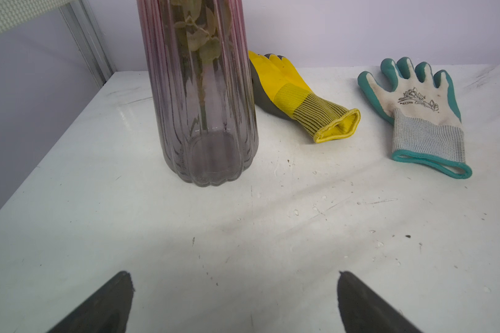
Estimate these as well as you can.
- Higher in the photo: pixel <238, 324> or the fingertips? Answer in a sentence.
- In the photo, the fingertips appear higher than pixel <238, 324>.
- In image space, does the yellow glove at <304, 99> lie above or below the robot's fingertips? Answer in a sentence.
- In the image, the yellow glove at <304, 99> is above the robot's fingertips.
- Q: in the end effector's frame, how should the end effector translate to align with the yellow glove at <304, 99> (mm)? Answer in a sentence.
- Go 83 millimetres to the right and 41 millimetres up.
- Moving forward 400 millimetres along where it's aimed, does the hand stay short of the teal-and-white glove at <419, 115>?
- no
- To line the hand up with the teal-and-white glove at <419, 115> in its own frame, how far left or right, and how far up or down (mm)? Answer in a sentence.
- The in-plane displacement from the gripper axis to the teal-and-white glove at <419, 115> amounts to 226 millimetres to the right and 25 millimetres up.
